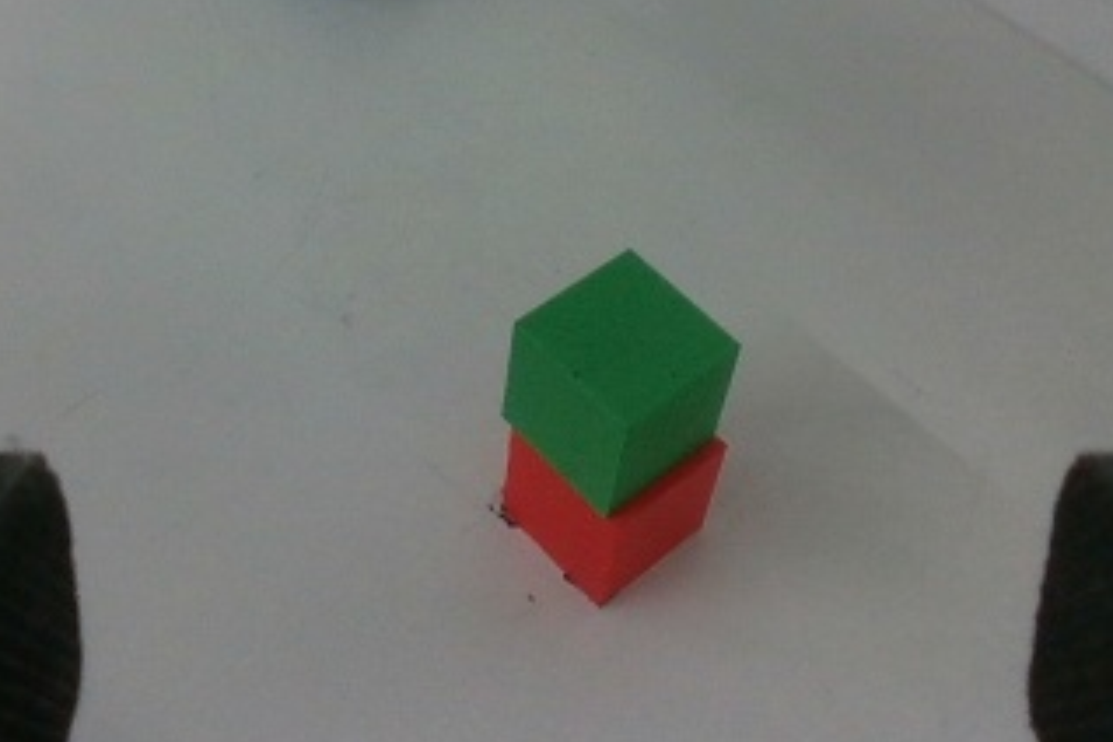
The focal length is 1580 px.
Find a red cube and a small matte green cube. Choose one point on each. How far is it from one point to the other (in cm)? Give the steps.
Red cube: at (600, 544), depth ≈ 50.7 cm
Small matte green cube: at (624, 358), depth ≈ 47.1 cm
Gap across the image ≈ 6.4 cm
Depth gap = 50.7 − 47.1 = 3.6 cm
Straight-line distance = √(gap across the image² + depth gap²) = √(6.4² + 3.6²) = 7.3 cm
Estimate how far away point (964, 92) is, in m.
0.716
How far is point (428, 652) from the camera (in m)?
0.515
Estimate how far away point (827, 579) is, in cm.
54.4
